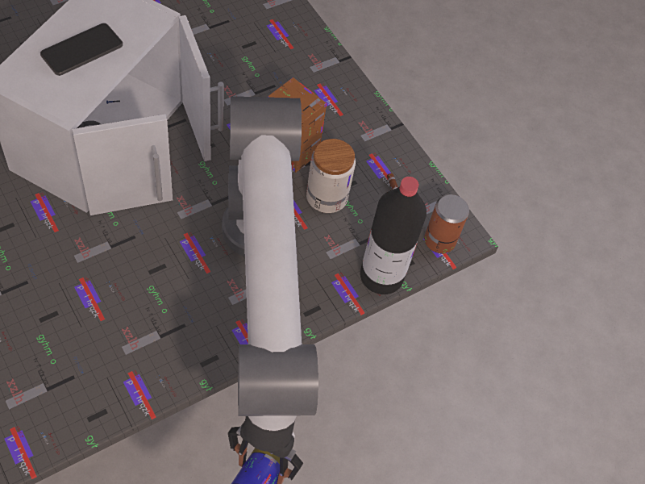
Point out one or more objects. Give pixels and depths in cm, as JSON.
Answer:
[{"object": "can", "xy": [446, 223], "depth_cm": 177.0}, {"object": "jar", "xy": [330, 175], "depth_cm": 178.0}]

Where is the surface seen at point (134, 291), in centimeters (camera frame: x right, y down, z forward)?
(-35.7, 9.4, 175.2)

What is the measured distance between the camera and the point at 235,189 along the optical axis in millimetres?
1684

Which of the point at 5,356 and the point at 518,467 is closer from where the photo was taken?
the point at 5,356

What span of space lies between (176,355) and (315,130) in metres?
0.53

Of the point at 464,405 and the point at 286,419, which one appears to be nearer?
the point at 286,419

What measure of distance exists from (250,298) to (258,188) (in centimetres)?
17.2

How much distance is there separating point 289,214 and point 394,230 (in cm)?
26.7

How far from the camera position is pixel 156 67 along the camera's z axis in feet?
6.37

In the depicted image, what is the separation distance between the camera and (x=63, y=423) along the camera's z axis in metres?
1.60

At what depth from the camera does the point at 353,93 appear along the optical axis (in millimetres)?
2066

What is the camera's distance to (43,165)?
1.77 meters

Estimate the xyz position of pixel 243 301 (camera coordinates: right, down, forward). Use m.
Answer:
(-0.152, 0.113, 1.764)

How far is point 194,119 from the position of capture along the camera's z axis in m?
1.91

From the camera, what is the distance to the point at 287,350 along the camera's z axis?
1.32 m

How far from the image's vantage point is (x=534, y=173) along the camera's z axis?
291.1cm

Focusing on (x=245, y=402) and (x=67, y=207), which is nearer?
(x=245, y=402)

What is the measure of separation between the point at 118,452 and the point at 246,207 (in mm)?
1144
